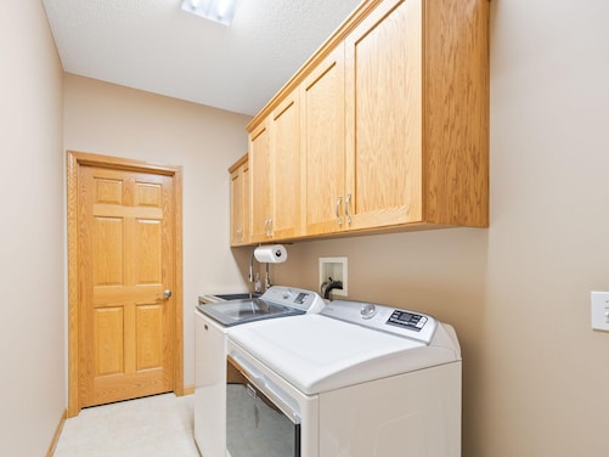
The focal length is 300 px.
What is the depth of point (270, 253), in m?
2.06
